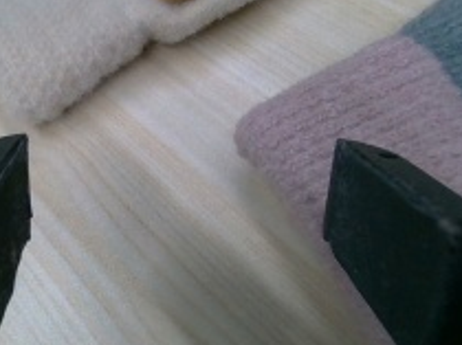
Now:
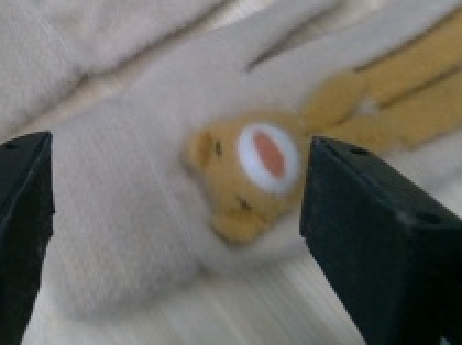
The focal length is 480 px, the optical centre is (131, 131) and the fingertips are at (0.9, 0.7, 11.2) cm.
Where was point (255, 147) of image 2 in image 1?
out of view
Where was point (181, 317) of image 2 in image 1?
[138, 104]
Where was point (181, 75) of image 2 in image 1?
out of view
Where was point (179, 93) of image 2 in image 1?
out of view
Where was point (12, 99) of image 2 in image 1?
out of view
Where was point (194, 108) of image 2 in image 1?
out of view
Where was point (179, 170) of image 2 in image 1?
out of view
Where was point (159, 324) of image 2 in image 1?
[115, 113]
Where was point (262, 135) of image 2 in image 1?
out of view
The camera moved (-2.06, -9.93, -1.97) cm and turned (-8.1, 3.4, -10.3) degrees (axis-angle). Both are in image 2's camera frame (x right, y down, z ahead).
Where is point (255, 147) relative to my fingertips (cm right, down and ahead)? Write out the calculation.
Match in image 1: out of view, so can't triangulate
Depth by eye ≈ 16.0 cm
Right of the camera = (x - centre x) × depth / focal length = (255 - 131) × 16.0 / 480 = 4.1 cm
Down from the camera = (y - centre y) × depth / focal length = (147 - 131) × 16.0 / 480 = 0.5 cm
From the fingertips = (right, down, depth) - fingertips = (4.1, 0.5, 16.0) - (0.9, 0.7, 11.2) = (3.2, -0.2, 4.8) cm
Between the fingers? no
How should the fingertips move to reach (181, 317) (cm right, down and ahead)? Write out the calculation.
Match in image 1: (138, 104)
Lens distortion: small
Without the rotation = (138, 104) rotated by (8.1, -3.4, 10.3) degrees = (120, 34)
Parallax in y = 34 - 317 = -283 px
Pixels from centre = 34 - 131 = -97 px
Depth = (focal length × move down - pixels from centre × move ahead) / parallax = (480 × (-9.93) - (-97) × (-1.97)) / (-283) = (-4766.4 - 191.09) / (-283) = -4957.49 / (-283) = 17.5 cm
Right of the camera = (x - centre x) × depth / focal length = (181 - 131) × 17.5 / 480 = 1.8 cm
Down from the camera = (y - centre y) × depth / focal length = (317 - 131) × 17.5 / 480 = 6.8 cm
From the fingertips = (right, down, depth) - fingertips = (1.8, 6.8, 17.5) - (0.9, 0.7, 11.2) = (0.9, 6.1, 6.3) cm
Between the fingers? no
